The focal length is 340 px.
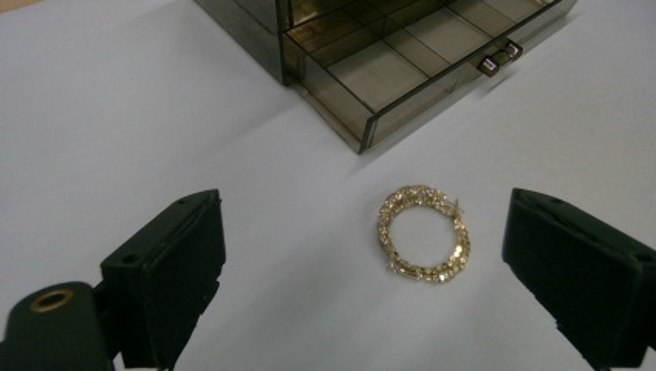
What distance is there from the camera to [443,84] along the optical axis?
0.193 m

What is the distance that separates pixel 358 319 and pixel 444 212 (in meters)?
0.070

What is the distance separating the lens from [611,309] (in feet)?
0.205

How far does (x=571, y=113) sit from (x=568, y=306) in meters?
0.189

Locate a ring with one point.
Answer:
(421,232)

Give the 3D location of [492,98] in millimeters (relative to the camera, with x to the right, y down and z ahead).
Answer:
(107, -57, 218)

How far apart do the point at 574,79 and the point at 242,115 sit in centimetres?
22.7

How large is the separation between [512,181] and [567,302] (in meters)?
0.125

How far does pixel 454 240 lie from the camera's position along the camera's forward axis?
0.542 feet

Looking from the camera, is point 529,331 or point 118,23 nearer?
point 529,331

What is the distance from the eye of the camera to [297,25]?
184 mm

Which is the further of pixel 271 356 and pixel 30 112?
pixel 30 112

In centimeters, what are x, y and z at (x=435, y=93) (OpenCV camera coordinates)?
(6.3, -5.4, 19.7)

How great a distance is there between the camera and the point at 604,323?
0.064 m

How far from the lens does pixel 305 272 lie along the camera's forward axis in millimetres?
154

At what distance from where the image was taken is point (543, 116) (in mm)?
211

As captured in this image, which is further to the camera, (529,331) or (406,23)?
(406,23)

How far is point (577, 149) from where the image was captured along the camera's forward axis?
0.199 m
